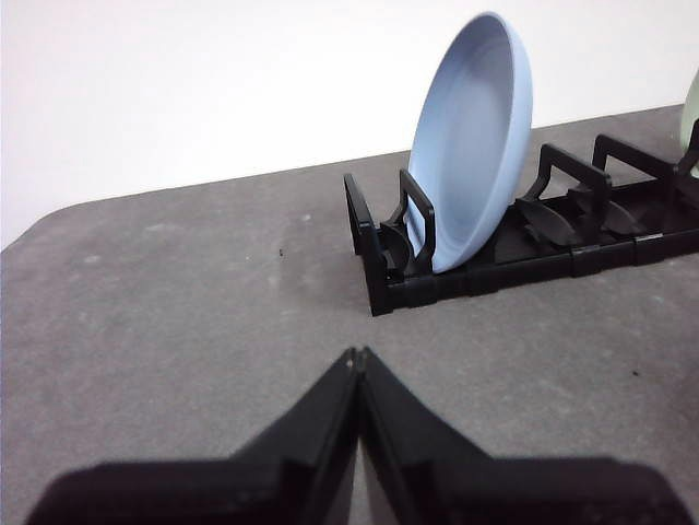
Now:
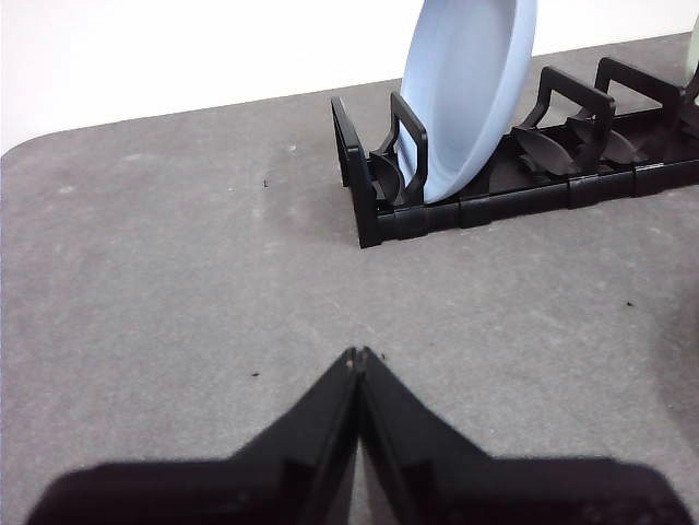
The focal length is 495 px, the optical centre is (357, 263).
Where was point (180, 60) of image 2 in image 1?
[203, 137]
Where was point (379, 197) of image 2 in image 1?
[390, 266]
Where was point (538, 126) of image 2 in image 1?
[541, 197]
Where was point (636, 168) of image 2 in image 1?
[636, 239]
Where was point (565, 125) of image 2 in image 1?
[566, 196]
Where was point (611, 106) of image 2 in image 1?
[607, 182]
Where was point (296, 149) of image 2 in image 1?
[310, 218]
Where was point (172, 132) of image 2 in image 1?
[193, 203]
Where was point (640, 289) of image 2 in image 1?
[646, 358]
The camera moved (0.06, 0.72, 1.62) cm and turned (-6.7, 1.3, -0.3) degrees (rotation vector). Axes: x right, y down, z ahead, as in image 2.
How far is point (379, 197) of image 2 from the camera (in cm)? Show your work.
In image 1: (390, 266)
Lens distortion: small
Corrected for the turn = (390, 266) rotated by (6.7, -1.3, 0.3) degrees = (379, 208)
Parallax in y = 208 - 197 = 11 px
Pixels from centre = 208 - 263 = -55 px
Depth = (focal length · move down - pixels from centre · move ahead) / parallax = (495 · 0.72 - (-55) · 1.62) / 11 = (356.4 - (-89.1)) / 11 = 445.5 / 11 = 40.5 cm
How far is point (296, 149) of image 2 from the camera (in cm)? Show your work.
In image 1: (310, 218)
Lens distortion: small
Corrected for the turn = (310, 218) rotated by (6.7, -1.3, 0.3) degrees = (298, 158)
Parallax in y = 158 - 149 = 9 px, too small to triangulate
Estimated depth ≈ 54.6 cm
